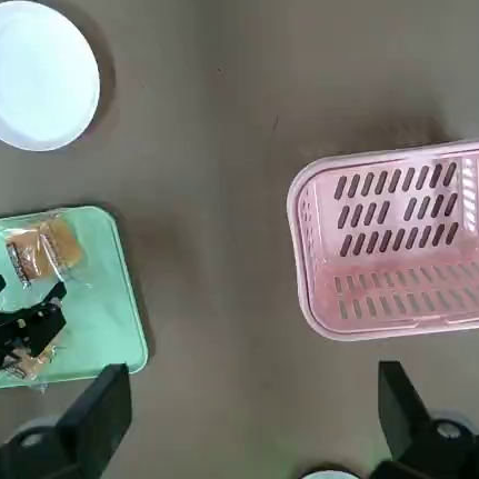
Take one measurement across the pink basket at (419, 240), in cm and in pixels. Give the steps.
Actual span ≈ 19.6 cm
Opposite edges: (422, 148), (442, 330)
Apparent span = √((442 - 422)² + (330 - 148)²) = 183 px
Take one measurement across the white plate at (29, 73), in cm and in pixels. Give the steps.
Actual span ≈ 18.5 cm
Opposite edges: (29, 1), (29, 149)
Apparent span = 149 - 1 = 148 px
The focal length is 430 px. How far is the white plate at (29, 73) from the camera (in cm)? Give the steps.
Depth = focal length × actual span / apparent span = 430 × 18.5 / 148 = 53.8 cm
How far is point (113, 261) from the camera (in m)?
0.621
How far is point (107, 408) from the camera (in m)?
0.122
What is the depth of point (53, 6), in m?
0.543
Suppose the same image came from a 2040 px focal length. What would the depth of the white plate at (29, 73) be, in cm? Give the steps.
Depth = focal length × actual span / apparent span = 2040 × 18.5 / 148 = 255.0 cm
